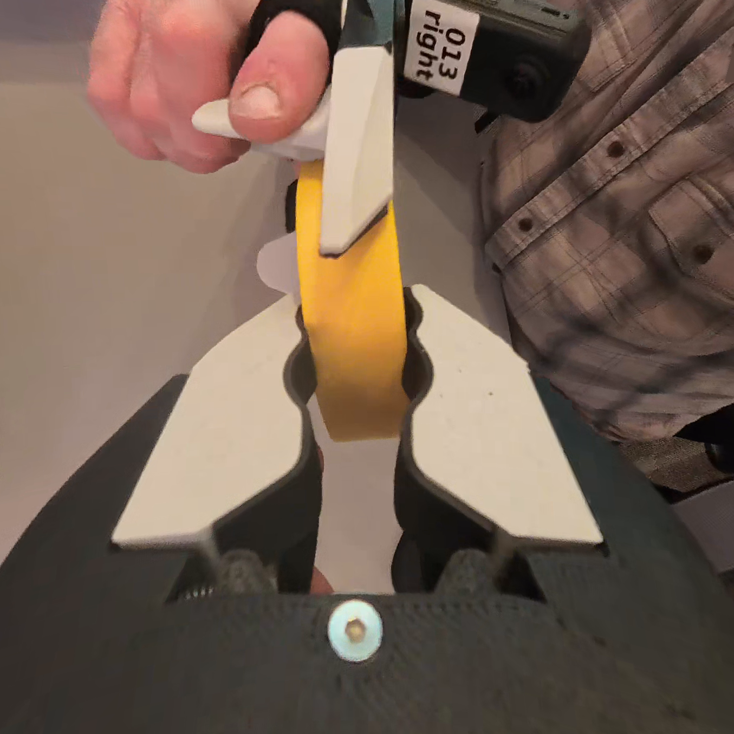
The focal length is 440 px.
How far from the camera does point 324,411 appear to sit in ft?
0.409

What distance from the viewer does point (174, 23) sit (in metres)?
0.127

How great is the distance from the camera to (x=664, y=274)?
347mm

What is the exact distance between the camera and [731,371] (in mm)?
392

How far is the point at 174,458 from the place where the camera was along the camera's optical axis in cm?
7.5

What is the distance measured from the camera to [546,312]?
43.4 cm

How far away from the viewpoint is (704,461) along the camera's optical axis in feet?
5.261

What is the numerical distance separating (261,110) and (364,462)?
1.221ft

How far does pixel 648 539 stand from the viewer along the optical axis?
2.57 inches

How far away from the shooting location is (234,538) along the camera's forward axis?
66mm

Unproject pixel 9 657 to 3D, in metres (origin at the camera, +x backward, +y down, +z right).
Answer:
(-0.053, 0.033, -0.041)

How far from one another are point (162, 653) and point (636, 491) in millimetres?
69

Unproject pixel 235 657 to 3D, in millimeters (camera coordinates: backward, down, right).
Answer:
(-50, 31, -14)

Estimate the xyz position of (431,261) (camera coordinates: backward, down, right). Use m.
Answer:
(-0.459, -0.116, 0.069)
